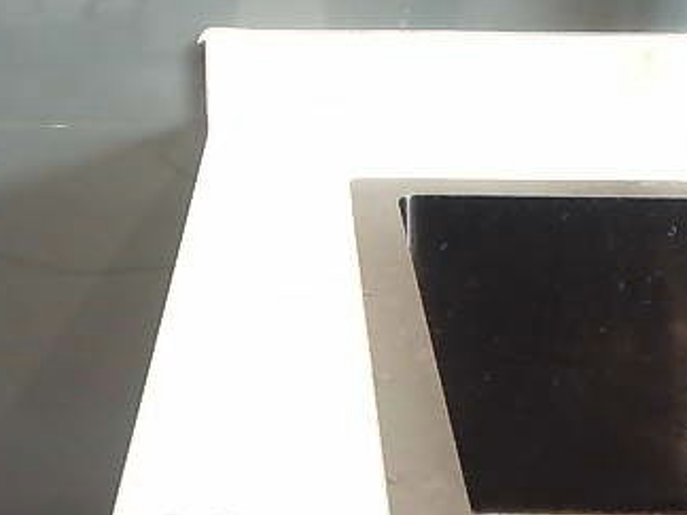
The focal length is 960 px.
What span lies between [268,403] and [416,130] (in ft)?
1.053

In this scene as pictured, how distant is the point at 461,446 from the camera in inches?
22.30

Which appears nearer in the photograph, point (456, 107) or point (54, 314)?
point (456, 107)

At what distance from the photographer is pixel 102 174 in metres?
0.658

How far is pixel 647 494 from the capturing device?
0.584 meters

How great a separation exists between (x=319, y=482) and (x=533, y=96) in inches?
15.56

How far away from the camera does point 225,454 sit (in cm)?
31.1

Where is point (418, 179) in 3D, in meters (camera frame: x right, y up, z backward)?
(0.041, 0.043, -0.521)

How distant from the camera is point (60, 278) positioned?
689 mm

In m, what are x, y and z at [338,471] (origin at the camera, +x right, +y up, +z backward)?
(-0.002, -0.065, -0.304)

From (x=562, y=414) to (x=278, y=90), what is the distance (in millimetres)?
267

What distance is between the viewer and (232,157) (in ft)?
1.837

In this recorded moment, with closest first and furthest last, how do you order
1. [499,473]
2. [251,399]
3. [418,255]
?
[251,399] < [418,255] < [499,473]

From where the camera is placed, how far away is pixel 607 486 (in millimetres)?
581

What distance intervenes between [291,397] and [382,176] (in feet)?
0.726

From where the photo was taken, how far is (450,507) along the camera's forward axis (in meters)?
0.289

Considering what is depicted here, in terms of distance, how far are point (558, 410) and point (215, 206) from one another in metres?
0.227

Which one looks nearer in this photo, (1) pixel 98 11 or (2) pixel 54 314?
(1) pixel 98 11

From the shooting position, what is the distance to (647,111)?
0.631 meters

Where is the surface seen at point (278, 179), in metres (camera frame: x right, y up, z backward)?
(-0.036, 0.043, -0.530)

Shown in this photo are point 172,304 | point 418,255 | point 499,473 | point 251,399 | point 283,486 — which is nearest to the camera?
point 283,486

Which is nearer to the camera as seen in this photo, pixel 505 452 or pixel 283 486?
pixel 283 486

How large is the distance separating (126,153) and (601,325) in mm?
329
